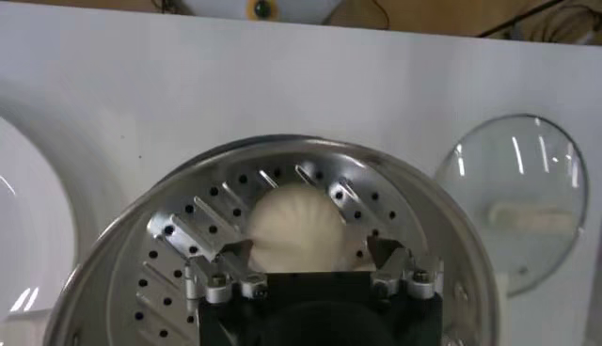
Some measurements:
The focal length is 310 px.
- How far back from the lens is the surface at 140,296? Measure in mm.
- 245 mm.
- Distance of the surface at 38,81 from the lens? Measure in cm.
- 33.3 cm.
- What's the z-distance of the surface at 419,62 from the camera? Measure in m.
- 0.419 m.
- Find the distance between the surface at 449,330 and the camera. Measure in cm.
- 26.8 cm.
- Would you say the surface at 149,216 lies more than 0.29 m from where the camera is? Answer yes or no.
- No.
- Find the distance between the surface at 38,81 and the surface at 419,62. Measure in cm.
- 45.6 cm.
